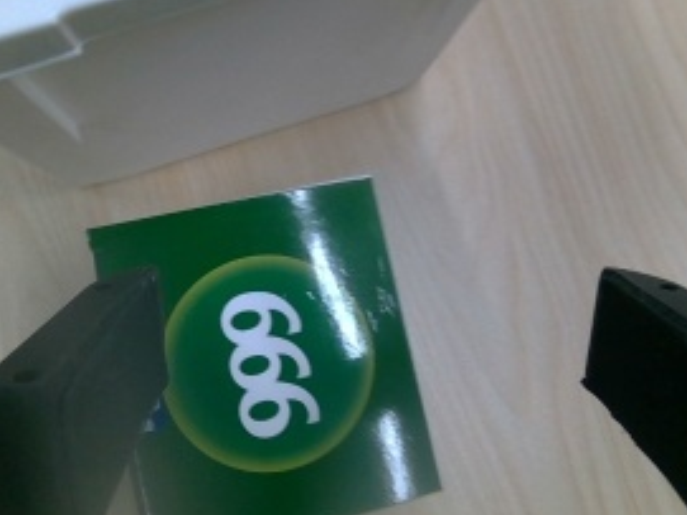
Point to the green box. (287, 376)
Please report the distance between the lens and the spot at (183, 173). 22 cm
What depth does the camera see the spot at (444, 277) at? 23 cm
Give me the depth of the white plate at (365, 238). Not in frame
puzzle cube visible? No
